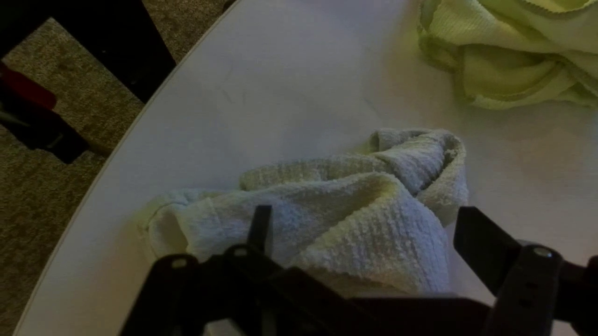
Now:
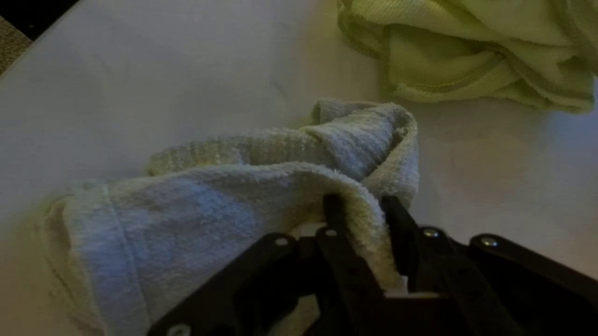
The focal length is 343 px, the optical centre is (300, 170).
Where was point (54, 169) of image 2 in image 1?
[196, 186]
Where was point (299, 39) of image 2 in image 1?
[384, 60]
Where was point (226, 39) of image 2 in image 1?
[324, 65]
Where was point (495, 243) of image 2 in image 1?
on the gripper
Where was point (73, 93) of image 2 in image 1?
[203, 121]
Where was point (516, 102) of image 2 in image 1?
[571, 103]
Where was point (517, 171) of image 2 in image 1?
[576, 163]
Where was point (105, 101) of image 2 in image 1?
[230, 126]
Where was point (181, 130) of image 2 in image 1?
[294, 147]
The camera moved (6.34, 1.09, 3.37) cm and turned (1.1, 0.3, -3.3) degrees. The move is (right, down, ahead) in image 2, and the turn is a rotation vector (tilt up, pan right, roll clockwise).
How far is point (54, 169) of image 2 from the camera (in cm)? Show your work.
Same point in image 1: (196, 186)
Lens distortion: small
Without the rotation = (196, 186) rotated by (-1.1, -0.3, 3.3) degrees = (193, 187)
Shift in x = 193 - 54 = 139 px
Pixels from centre = 193 - 300 = -107 px
Depth = (focal length * move right - pixels from centre * move ahead) / shift = (343 * 6.34 - (-107) * 3.37) / 139 = (2174.62 - (-360.59)) / 139 = 2535.21 / 139 = 18.2 cm
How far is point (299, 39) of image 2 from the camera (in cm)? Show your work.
Same point in image 1: (384, 60)
Lens distortion: small
Without the rotation = (384, 60) rotated by (-1.1, -0.3, 3.3) degrees = (388, 72)
Shift in x = 388 - 299 = 89 px
Pixels from centre = 388 - 300 = 88 px
Depth = (focal length * move right - pixels from centre * move ahead) / shift = (343 * 6.34 - 88 * 3.37) / 89 = (2174.62 - 296.56) / 89 = 1878.06 / 89 = 21.1 cm
